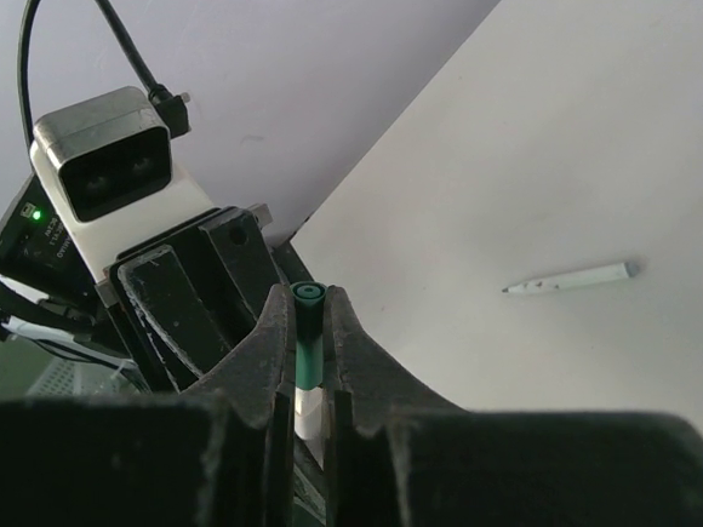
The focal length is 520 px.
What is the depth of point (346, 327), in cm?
10.9
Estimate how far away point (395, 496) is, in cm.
3.2
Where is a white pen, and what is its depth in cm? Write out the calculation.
Pixel: (618, 271)
Edges: (505, 292), (638, 267)
Span in pixels = sqrt((638 - 505)**2 + (292 - 267)**2) = 135 px
True span ~ 10.9 cm
Depth = focal length * true span / span in pixels = 520 * 10.9 / 135 = 42.0 cm
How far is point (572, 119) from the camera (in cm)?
52.0
